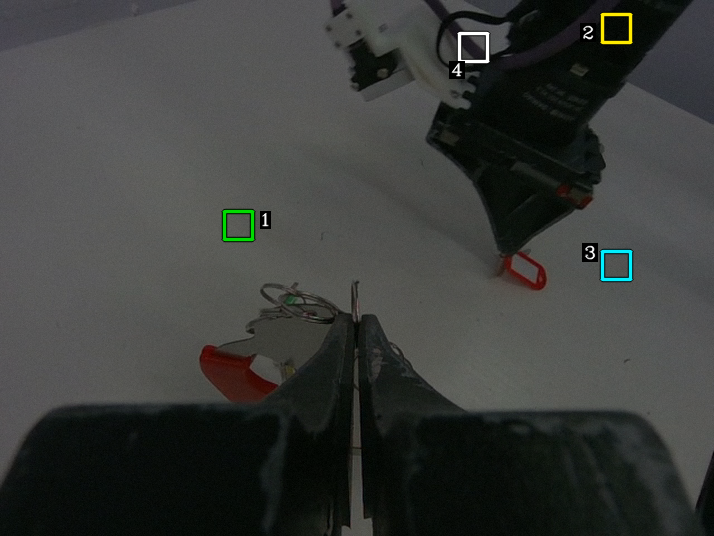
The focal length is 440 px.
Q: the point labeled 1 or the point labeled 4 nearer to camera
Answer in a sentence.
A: Of the two, the point labeled 1 and the point labeled 4, the one nearest the camera is the point labeled 4.
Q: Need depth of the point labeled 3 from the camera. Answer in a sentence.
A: The distance between the lens and the point labeled 3 is 37.5cm.
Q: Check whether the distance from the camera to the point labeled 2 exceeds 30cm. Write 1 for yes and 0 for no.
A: 0
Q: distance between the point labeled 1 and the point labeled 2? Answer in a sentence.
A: The vector from the point labeled 1 to the point labeled 2 has a length of 27.2cm.
